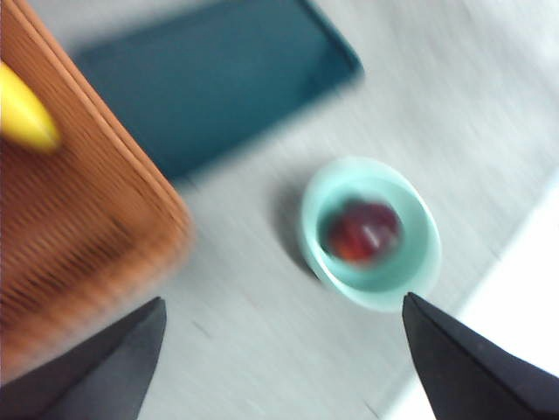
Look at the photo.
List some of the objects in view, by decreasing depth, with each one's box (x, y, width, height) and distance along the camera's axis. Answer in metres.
1. dark teal tray: [76, 0, 285, 178], 0.371 m
2. mint green bowl: [299, 158, 142, 154], 0.346 m
3. brown basket: [0, 0, 190, 382], 0.298 m
4. yellow banana: [0, 62, 59, 91], 0.274 m

